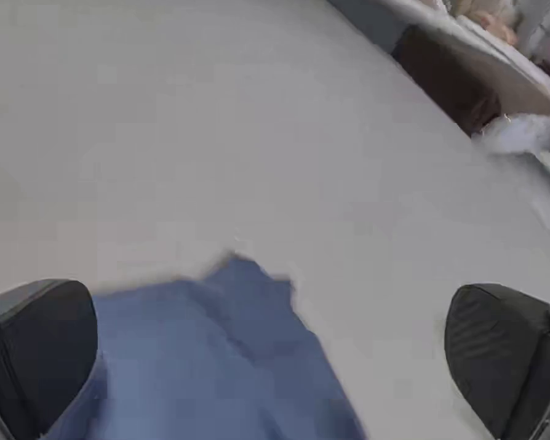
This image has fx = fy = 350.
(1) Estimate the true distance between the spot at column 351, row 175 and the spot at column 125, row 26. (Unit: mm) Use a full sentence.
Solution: The spot at column 351, row 175 and the spot at column 125, row 26 sit about 404 mm from each other.
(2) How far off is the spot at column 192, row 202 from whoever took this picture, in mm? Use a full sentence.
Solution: In this image, the depth of the spot at column 192, row 202 is roughly 314 mm.
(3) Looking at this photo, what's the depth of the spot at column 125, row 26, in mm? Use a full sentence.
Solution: The camera sees the spot at column 125, row 26 at a depth of 444 mm.
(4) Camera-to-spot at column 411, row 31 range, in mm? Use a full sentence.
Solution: The photo places the spot at column 411, row 31 at a depth of 1664 mm.
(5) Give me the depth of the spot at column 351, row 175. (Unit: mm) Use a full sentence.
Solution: The depth of the spot at column 351, row 175 is 435 mm.
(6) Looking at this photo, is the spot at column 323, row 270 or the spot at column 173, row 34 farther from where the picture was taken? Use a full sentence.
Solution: Of the spot at column 323, row 270 and the spot at column 173, row 34, the one sitting further away is the spot at column 173, row 34.
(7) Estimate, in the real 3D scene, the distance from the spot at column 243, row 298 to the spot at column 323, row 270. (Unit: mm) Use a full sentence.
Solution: A straight line from the spot at column 243, row 298 to the spot at column 323, row 270 would be 89 mm long.
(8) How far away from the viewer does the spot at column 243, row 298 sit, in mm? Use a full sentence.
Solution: Looking through the camera, the spot at column 243, row 298 is about 268 mm away.
